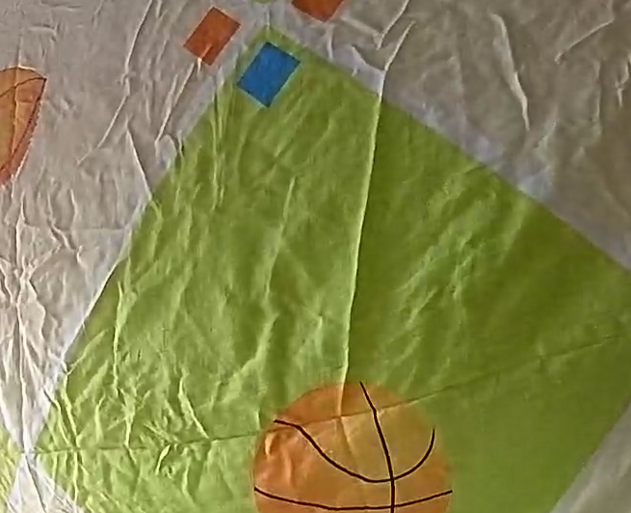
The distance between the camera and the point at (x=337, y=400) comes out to 38.7 centimetres.
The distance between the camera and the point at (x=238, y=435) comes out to 41.5 centimetres.
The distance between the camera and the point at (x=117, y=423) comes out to 45.5 centimetres.
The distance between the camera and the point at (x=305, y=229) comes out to 39.9 centimetres.
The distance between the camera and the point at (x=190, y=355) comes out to 42.8 centimetres.
